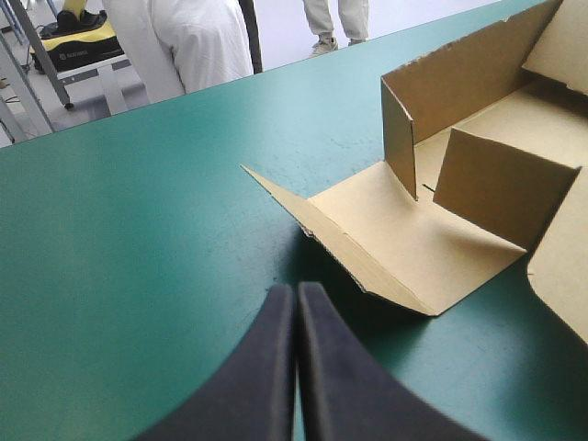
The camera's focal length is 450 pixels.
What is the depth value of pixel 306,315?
9.7 centimeters
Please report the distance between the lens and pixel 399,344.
32.8 centimeters
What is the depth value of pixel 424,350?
32.1 centimeters
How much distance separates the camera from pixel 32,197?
55.8 centimeters
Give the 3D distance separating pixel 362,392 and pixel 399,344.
27.7 centimeters
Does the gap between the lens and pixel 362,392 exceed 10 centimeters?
no
